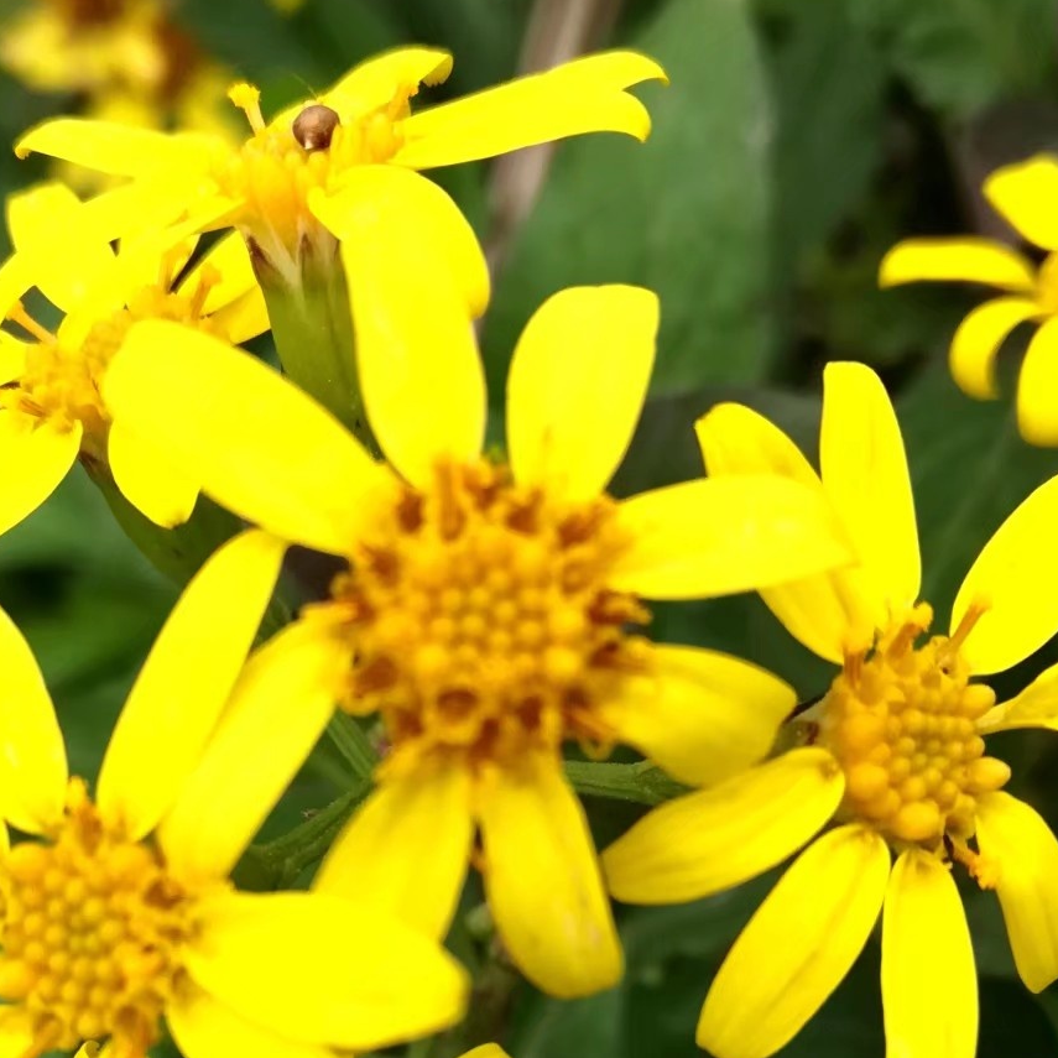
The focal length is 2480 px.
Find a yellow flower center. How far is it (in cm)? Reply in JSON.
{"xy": [488, 618], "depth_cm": 13.2}
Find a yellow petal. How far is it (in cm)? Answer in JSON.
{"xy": [186, 682], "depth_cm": 13.8}
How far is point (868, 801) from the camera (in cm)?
14.6
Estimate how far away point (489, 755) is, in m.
0.133
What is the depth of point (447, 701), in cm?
13.1
